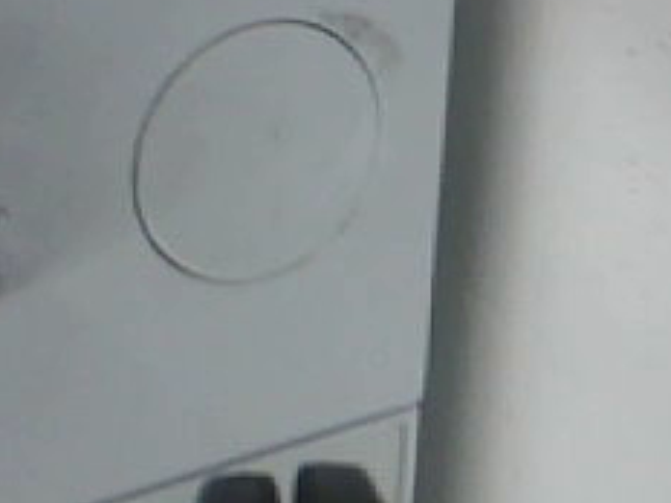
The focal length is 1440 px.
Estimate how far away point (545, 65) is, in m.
0.201
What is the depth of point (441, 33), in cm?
18.1
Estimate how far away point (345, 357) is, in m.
0.199
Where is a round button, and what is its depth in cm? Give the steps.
Location: (253, 148)
Edge pixels: (206, 279), (306, 20)
Span in the image = √((306 - 206)² + (279 - 20)²) = 278 px
Physical span ≈ 3.5 cm
Distance from the camera = focal length × physical span / span in the image = 1440 × 3.5 / 278 = 18.1 cm
